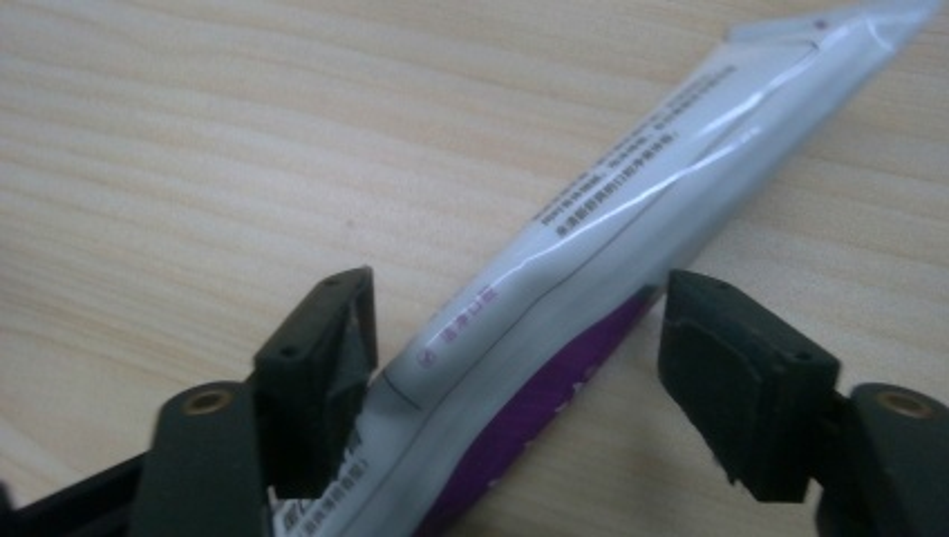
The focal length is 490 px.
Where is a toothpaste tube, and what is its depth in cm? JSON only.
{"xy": [489, 372], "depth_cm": 10.7}
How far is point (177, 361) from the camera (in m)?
0.13
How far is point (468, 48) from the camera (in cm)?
13.9
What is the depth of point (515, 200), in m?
0.13
